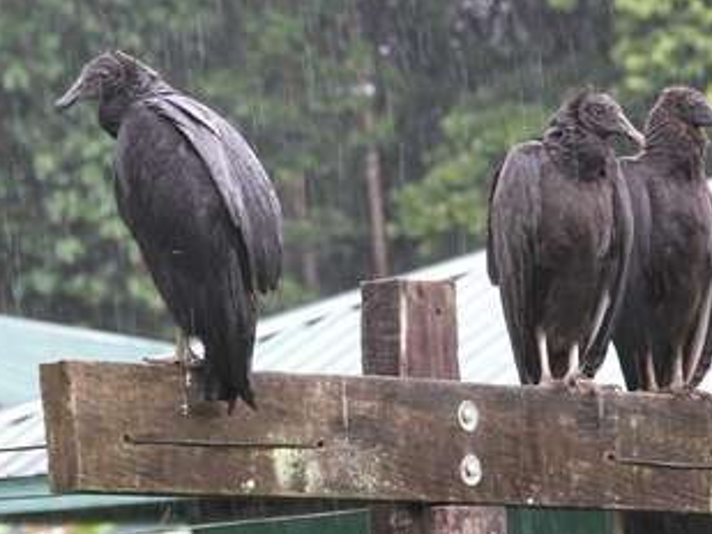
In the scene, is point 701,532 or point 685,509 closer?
point 685,509

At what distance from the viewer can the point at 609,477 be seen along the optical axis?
9.87 m

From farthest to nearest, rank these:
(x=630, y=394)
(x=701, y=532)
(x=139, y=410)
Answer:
(x=701, y=532)
(x=630, y=394)
(x=139, y=410)

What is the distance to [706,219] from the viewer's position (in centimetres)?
1086

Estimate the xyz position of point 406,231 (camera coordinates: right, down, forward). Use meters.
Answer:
(0.53, -0.38, 54.86)

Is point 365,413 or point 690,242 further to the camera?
point 690,242

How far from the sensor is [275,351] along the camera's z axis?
74.4ft

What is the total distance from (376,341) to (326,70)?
4895 cm

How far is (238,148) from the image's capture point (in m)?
9.41

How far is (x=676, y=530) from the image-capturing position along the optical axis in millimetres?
21051

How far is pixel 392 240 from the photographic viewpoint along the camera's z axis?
59.2 meters

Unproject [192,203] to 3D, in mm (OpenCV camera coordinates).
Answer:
(-289, -112, 9190)

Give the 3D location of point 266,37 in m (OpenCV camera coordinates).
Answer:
(-1.01, -2.56, 58.19)

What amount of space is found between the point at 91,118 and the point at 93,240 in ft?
4.34

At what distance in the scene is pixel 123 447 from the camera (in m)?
8.35

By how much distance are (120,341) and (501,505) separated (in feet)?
87.2

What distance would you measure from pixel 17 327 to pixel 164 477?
28329mm

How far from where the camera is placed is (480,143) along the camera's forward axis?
5509cm

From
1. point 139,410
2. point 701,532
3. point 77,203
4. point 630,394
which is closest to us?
point 139,410

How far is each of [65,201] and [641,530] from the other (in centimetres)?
3450

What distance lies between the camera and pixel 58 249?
181ft

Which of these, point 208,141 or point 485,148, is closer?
point 208,141

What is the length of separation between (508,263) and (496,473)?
102cm
